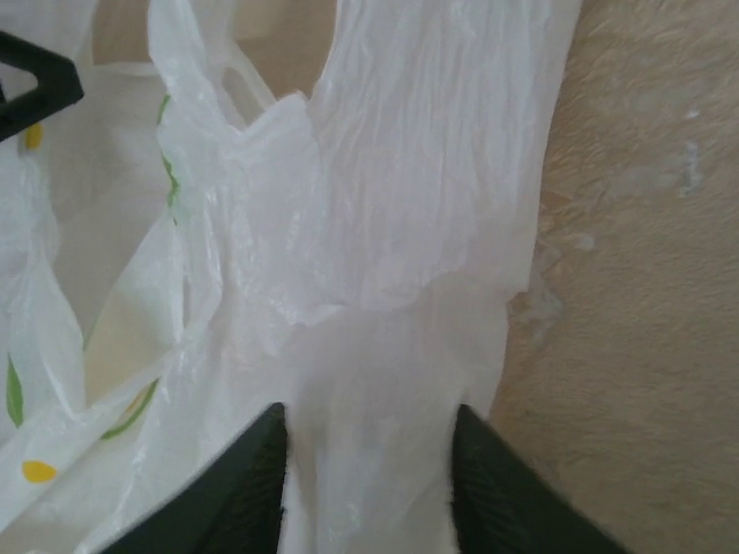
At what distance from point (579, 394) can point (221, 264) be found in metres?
0.127

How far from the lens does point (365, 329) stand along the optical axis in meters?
0.138

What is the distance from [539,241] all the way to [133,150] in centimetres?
19.0

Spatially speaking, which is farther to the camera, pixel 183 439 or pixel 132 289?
pixel 132 289

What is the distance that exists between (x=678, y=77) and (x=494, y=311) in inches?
2.69

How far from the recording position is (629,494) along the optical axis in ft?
0.312

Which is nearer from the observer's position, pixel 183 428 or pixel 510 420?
pixel 510 420

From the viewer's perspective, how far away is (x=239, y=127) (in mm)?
177

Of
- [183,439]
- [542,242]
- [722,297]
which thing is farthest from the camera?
[183,439]

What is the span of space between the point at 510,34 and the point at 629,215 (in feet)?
0.205

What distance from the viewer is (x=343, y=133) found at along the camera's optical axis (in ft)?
0.505

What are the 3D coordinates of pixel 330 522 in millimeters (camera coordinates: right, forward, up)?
(-10, 127, -70)

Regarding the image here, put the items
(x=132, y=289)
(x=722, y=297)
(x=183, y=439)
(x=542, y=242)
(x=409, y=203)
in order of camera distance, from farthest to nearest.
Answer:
(x=132, y=289), (x=183, y=439), (x=409, y=203), (x=542, y=242), (x=722, y=297)

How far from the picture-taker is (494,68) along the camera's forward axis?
131 millimetres

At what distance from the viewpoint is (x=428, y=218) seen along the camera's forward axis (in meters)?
0.137

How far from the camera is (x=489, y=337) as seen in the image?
0.399 ft

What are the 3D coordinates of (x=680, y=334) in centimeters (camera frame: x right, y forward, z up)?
(6.6, 9.5, -1.3)

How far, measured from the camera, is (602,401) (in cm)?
10.0

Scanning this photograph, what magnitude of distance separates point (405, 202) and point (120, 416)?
0.146 m

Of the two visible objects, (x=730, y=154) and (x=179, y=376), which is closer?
(x=730, y=154)

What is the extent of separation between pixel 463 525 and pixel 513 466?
0.023 metres

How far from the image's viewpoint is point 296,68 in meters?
0.167

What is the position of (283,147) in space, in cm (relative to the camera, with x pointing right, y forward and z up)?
(-3.0, 16.5, 4.6)
